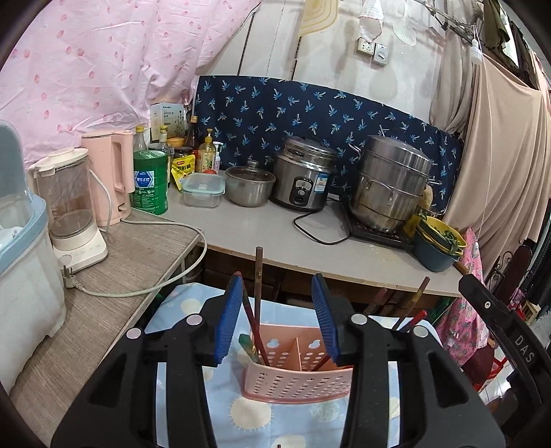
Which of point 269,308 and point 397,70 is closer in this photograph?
point 269,308

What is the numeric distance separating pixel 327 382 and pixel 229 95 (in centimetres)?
111.7

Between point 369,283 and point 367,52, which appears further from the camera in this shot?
point 367,52

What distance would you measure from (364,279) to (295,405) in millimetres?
379

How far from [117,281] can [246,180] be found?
0.52 meters

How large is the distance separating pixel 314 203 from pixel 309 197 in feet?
0.13

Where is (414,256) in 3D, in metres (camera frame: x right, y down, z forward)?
(0.541, 0.128, 0.701)

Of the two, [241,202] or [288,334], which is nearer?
[288,334]

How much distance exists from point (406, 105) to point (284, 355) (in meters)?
1.25

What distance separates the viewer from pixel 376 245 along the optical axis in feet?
2.35

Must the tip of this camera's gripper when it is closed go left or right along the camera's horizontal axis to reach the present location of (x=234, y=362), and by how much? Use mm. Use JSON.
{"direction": "left", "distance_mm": 72}

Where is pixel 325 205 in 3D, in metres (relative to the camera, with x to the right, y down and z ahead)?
(0.227, -0.084, 0.954)

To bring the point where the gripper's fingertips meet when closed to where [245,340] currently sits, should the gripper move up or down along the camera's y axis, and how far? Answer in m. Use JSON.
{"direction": "down", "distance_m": 0.048}

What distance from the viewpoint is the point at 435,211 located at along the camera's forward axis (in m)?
0.84

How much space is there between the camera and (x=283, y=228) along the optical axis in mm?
685

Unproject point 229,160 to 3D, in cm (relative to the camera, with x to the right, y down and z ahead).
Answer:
(-25.3, -34.2, 108.9)

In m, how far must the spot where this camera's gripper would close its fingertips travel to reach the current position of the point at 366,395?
0.10

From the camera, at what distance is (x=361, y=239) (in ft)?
2.40

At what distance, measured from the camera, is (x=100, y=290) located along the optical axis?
0.28 meters

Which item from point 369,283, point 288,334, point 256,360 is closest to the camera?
point 256,360

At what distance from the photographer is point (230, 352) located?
31.9cm

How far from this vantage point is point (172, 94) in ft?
2.49

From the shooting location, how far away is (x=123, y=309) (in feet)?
0.87

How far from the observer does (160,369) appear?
0.812ft

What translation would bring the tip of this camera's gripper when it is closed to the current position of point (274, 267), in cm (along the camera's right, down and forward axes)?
(-0.5, 9.9, 50.3)

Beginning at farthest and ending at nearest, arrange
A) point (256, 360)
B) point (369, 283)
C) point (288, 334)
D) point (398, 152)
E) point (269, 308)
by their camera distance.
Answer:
point (398, 152) > point (369, 283) > point (269, 308) > point (288, 334) > point (256, 360)

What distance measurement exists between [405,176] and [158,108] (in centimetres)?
100.1
